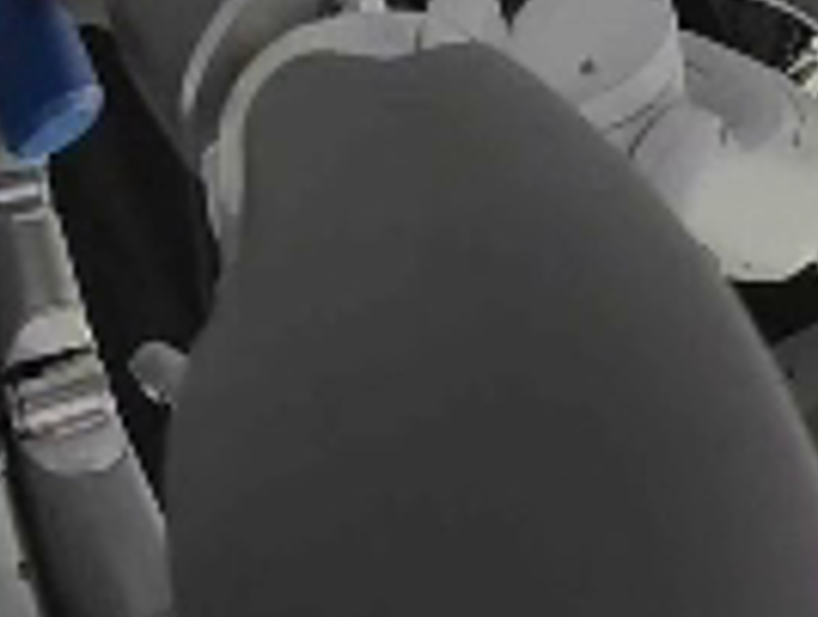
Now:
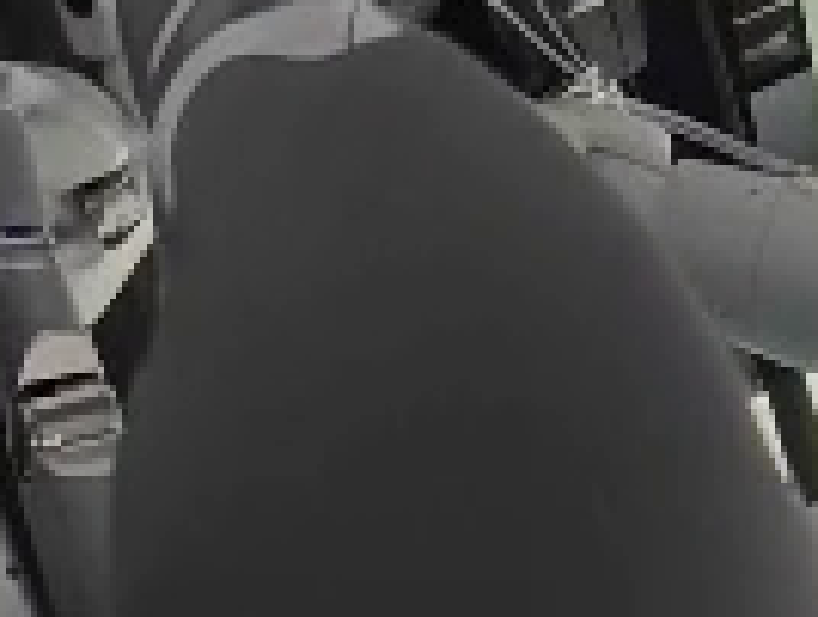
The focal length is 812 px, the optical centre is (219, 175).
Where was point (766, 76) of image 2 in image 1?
out of view
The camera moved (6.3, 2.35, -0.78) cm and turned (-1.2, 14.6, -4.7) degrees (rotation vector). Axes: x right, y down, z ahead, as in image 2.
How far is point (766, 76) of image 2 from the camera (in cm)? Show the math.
Match in image 1: out of view, so can't triangulate
Estimated depth ≈ 274.8 cm
